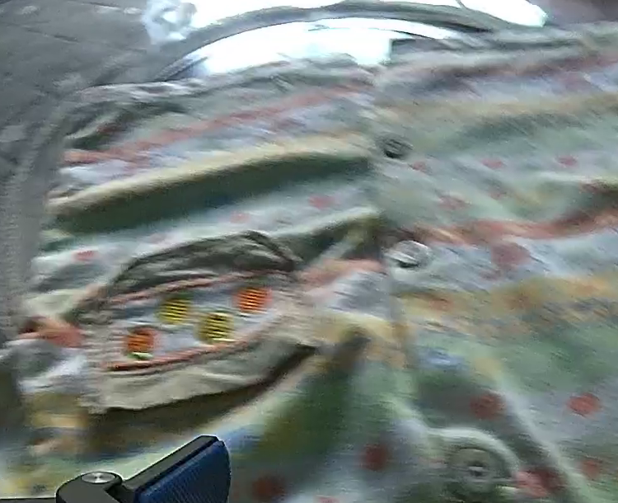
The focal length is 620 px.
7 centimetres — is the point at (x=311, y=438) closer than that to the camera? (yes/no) no
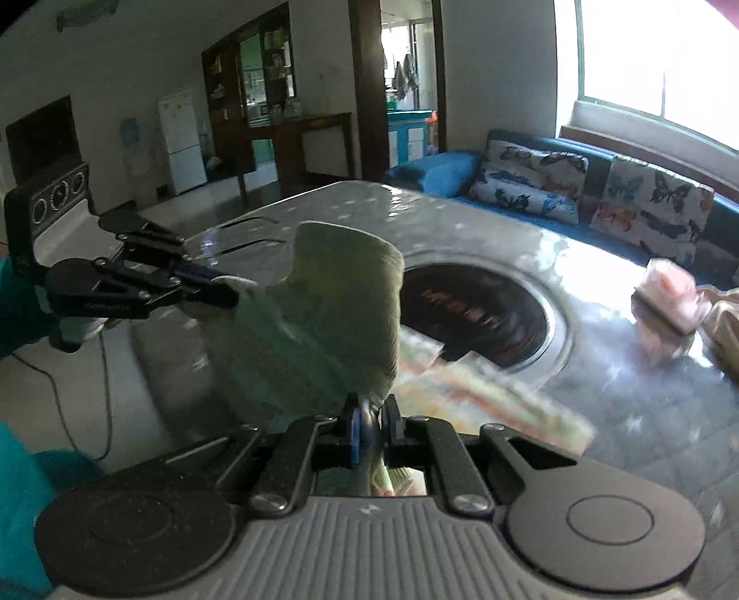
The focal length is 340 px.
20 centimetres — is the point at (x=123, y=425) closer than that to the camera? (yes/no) no
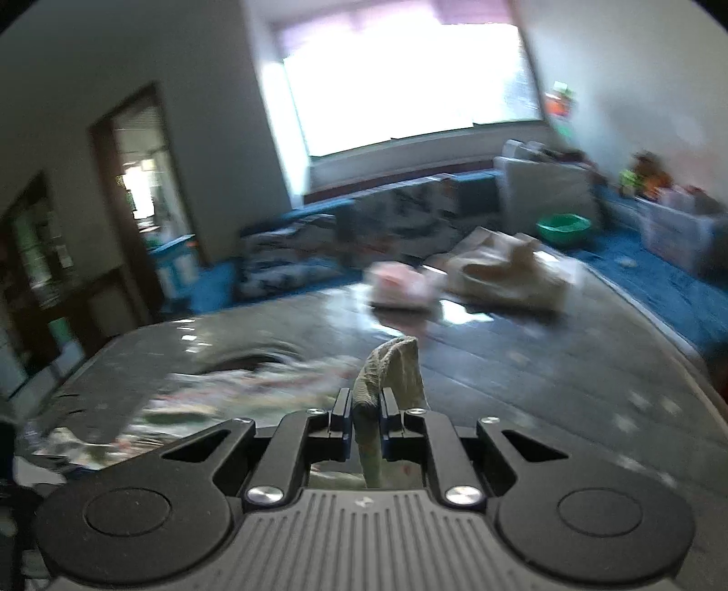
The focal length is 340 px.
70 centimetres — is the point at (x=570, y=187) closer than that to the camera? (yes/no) no
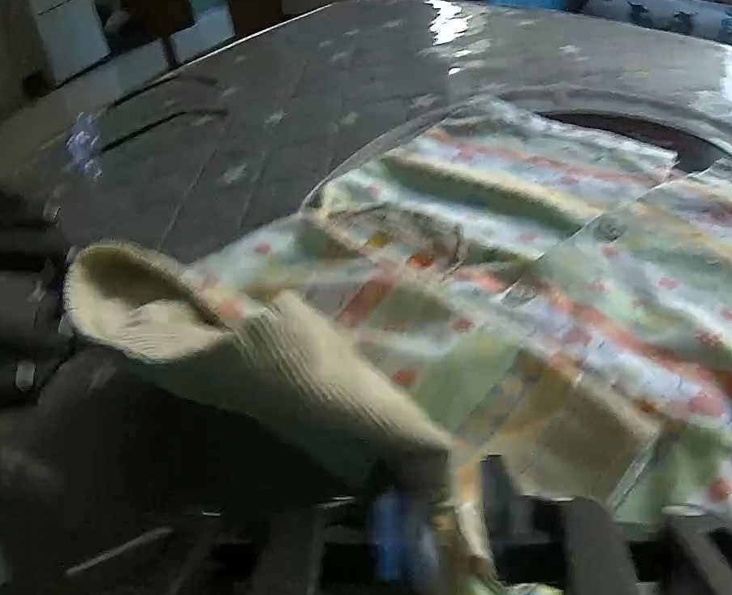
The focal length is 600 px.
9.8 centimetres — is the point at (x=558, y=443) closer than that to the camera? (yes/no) no
